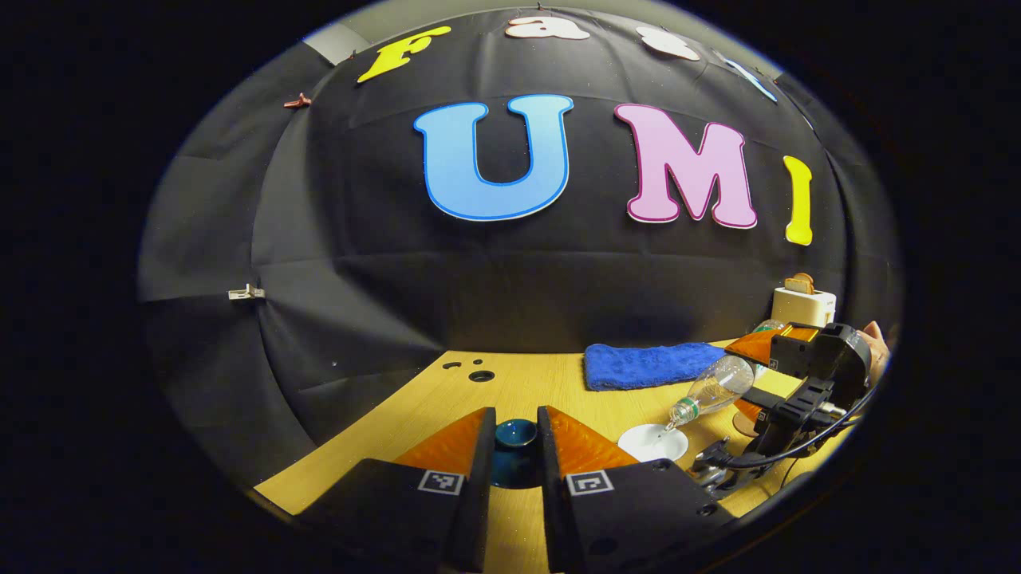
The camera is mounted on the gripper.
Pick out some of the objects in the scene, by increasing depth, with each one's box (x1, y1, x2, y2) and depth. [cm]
- blue letter U: [414, 94, 573, 221], 44.0 cm
- blue towel: [584, 343, 725, 391], 46.5 cm

